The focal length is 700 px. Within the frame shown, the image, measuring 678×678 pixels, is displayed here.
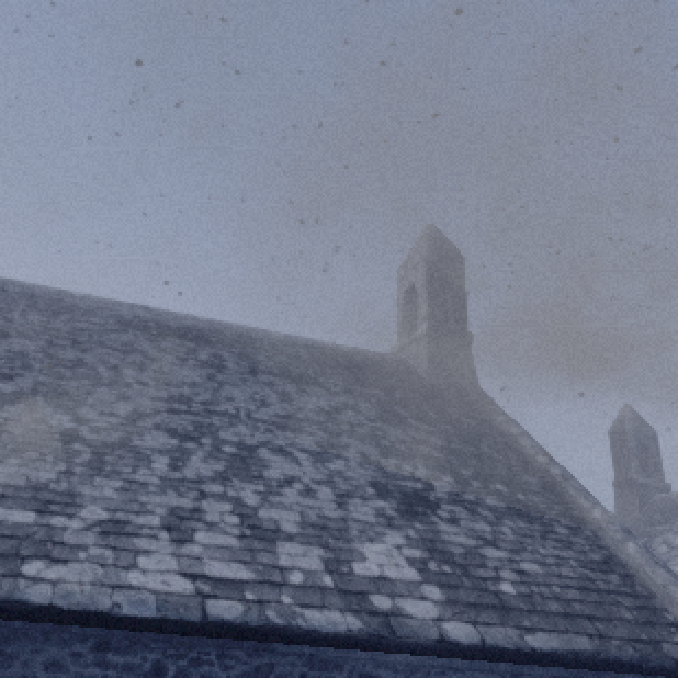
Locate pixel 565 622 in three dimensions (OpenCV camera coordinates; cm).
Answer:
(299, 378, 1043)

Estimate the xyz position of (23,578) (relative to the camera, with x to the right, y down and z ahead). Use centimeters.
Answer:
(-346, 257, 773)

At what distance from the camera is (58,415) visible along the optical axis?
10701 millimetres

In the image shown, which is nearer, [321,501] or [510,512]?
[321,501]

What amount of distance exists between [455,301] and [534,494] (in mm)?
6200

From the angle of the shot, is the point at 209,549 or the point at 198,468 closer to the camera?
the point at 209,549

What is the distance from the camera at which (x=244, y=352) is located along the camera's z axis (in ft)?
50.5

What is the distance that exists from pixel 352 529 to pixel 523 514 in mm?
3631

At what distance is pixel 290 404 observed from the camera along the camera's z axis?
1365cm

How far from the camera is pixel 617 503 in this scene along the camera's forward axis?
32.8m

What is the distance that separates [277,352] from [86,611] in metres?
8.81

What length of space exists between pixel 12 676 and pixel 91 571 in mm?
1227

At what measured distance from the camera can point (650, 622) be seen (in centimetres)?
1115

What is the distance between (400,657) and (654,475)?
27.1m

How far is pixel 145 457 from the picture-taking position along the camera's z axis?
10.5 meters

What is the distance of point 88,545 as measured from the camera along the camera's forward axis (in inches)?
336

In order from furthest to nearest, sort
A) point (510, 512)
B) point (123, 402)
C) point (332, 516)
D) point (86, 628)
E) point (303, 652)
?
point (510, 512)
point (123, 402)
point (332, 516)
point (303, 652)
point (86, 628)

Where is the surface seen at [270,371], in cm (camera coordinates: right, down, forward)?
(-149, 66, 1478)

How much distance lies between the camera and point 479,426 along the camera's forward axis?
1566cm

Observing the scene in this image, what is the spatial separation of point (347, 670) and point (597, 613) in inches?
162

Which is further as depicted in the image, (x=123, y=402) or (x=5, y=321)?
(x=5, y=321)

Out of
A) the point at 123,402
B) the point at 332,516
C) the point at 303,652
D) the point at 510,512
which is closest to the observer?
the point at 303,652

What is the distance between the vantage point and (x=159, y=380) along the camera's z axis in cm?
1278
